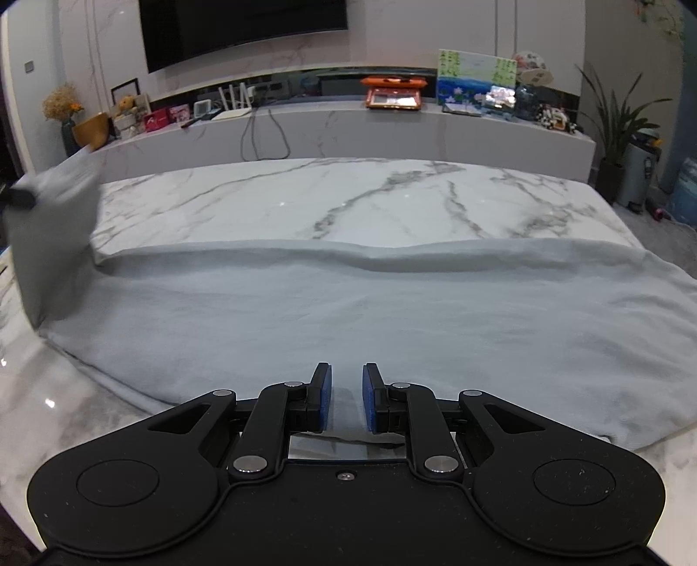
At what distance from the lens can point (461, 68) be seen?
1.183 m

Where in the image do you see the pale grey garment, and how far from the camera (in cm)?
(349,314), 22.8 cm

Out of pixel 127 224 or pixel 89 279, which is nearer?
pixel 89 279

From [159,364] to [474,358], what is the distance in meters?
0.212

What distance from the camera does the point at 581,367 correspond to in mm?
167

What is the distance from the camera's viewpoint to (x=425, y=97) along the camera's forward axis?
136.5 cm

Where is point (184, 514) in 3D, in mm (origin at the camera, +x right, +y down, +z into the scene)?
(-26, 36, 39)

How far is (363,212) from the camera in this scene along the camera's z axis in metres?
0.337

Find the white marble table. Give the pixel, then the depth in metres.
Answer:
[349, 196], 0.367 metres

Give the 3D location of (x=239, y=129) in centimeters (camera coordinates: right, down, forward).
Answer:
(-51.3, -78.0, 137.6)

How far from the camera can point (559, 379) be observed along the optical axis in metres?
0.168

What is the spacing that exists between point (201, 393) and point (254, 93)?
1724mm

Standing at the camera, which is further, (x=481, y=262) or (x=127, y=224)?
(x=127, y=224)

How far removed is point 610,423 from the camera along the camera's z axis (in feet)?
0.423

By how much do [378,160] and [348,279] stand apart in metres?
0.279

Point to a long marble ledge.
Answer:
(349, 126)

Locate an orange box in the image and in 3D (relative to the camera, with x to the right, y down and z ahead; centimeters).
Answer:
[394,94], at (20.6, -84.2, 119.8)

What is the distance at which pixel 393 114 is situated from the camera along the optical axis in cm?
121.9

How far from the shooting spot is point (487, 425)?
7.0 cm

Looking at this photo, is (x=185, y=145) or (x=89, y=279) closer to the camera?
(x=89, y=279)

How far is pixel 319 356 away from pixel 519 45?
1.687m
